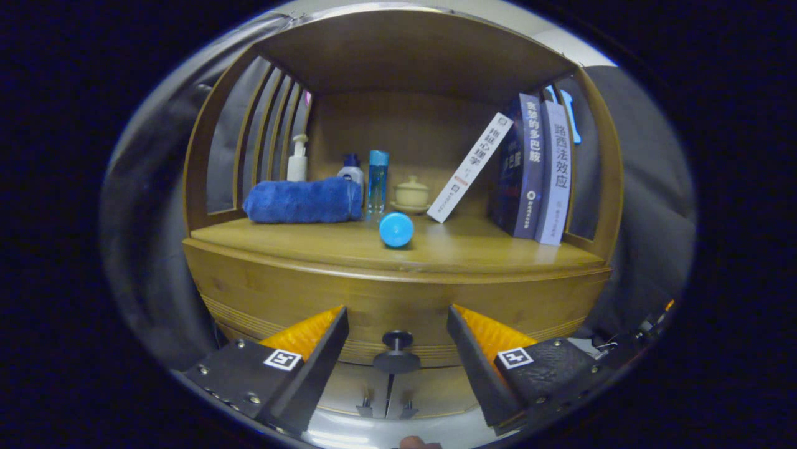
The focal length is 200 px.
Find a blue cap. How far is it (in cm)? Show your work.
Pixel: (396, 229)
Edge pixels: (379, 229), (413, 229)
Size in pixels = 413 - 379 = 34 px
True size ≈ 3.1 cm
Distance from the camera = focal length * true size / size in pixels = 200 * 3.1 / 34 = 18.2 cm
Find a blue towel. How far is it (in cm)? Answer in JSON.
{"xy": [283, 201], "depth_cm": 22.6}
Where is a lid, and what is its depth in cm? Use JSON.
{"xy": [413, 186], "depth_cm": 37.9}
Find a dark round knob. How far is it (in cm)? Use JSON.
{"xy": [396, 362], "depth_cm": 11.3}
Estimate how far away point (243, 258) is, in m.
0.137
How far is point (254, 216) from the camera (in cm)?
21.7
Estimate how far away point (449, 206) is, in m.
0.323
